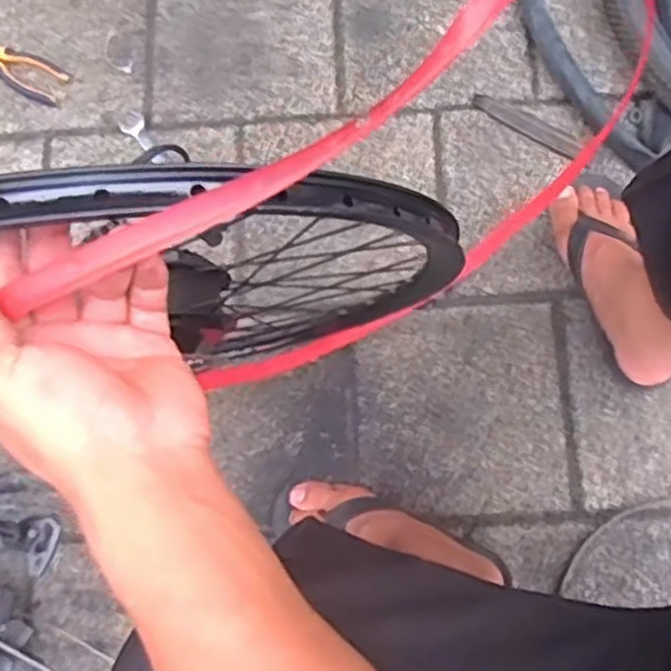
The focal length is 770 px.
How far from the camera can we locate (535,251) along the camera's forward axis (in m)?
0.906

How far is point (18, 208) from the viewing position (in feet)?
1.255

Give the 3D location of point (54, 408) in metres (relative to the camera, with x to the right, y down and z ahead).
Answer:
(-0.119, 0.031, 0.341)

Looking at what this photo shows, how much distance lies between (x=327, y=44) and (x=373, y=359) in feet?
1.331

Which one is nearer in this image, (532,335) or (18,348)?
(18,348)

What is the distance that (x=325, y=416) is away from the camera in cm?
90.3

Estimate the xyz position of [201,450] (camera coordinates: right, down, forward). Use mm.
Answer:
(-62, 54, 373)

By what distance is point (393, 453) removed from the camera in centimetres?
88.8

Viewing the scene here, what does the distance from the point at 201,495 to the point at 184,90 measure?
74.0cm

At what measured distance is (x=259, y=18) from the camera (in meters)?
0.983

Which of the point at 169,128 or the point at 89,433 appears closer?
the point at 89,433

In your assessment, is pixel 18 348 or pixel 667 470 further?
pixel 667 470

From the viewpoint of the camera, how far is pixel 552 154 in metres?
0.914

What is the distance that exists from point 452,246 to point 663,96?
1.528ft

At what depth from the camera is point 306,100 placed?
0.958 m

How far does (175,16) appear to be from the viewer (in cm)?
99.5

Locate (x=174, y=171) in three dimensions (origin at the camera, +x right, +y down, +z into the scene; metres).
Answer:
(-0.083, -0.085, 0.400)

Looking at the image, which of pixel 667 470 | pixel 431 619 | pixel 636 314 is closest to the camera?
pixel 431 619

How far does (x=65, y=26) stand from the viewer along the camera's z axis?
100.8 centimetres

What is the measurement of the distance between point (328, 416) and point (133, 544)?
0.568m

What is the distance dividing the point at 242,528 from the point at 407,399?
54.7 centimetres

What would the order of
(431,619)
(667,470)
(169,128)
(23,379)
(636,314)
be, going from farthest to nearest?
(169,128), (667,470), (636,314), (431,619), (23,379)

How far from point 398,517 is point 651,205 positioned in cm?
39.2
